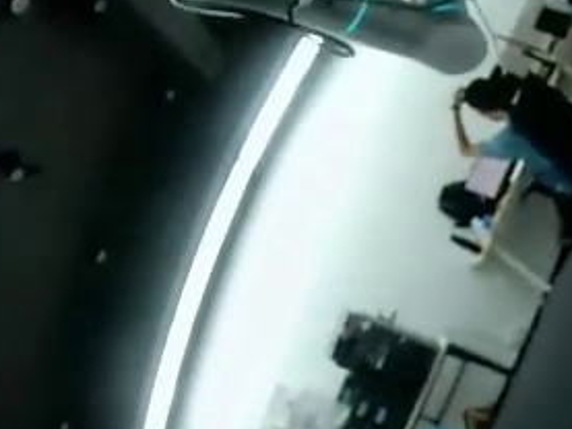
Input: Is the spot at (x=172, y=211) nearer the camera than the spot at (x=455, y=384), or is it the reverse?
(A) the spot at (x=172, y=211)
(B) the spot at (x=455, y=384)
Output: B
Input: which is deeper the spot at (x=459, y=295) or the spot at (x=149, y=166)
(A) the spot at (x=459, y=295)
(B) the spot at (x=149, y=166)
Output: B
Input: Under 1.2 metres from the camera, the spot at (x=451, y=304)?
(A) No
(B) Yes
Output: A
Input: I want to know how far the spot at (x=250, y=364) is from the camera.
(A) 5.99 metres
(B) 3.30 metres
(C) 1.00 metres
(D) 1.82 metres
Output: B
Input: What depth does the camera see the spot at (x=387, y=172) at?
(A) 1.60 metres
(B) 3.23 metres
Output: B
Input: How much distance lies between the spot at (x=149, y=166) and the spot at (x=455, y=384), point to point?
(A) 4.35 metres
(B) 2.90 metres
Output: B
